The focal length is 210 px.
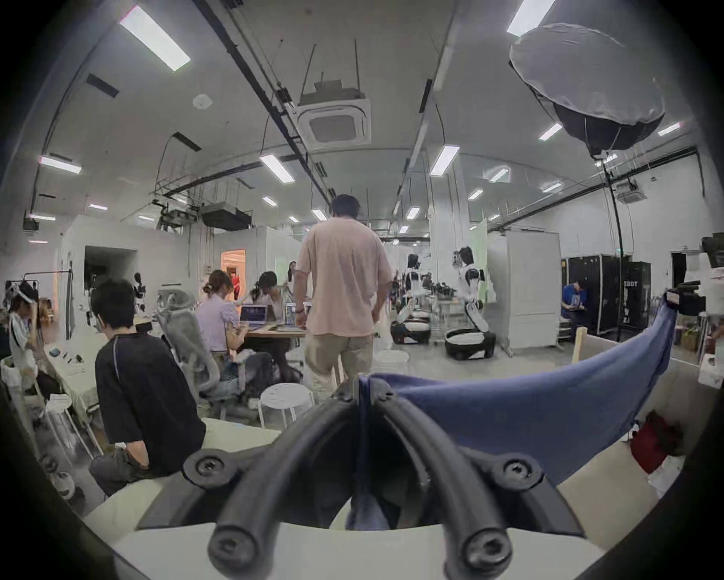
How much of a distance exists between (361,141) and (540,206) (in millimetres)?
7178

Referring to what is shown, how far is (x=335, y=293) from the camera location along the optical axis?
1.211 metres

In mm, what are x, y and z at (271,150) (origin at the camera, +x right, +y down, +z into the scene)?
(-2184, -3350, 4133)

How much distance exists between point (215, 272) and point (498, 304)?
3.647m

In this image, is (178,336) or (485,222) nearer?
(178,336)

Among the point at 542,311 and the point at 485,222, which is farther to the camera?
the point at 485,222

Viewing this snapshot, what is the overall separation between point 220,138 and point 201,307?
5400 mm

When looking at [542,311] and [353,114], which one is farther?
[542,311]

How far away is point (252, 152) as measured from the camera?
456.3 centimetres

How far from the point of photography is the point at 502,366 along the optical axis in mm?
2282

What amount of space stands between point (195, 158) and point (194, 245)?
2822 millimetres

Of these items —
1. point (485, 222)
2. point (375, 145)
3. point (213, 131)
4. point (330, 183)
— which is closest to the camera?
point (485, 222)

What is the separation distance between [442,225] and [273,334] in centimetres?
529.5

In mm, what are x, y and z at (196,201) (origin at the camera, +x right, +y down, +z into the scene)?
(-5354, -2890, 5184)

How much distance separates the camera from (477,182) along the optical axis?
5865mm

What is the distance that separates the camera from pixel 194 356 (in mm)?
1057

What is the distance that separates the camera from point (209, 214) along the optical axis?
4.985 m

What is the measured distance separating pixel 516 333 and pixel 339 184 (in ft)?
23.032

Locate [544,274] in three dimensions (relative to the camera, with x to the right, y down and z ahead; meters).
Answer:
(2.641, -0.239, 2.397)

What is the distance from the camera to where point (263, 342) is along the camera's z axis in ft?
6.615

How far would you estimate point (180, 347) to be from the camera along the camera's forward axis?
40.73 inches

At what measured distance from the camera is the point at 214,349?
123.7 centimetres

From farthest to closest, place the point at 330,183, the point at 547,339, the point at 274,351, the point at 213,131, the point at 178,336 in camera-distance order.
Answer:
the point at 330,183 > the point at 213,131 > the point at 547,339 > the point at 274,351 > the point at 178,336
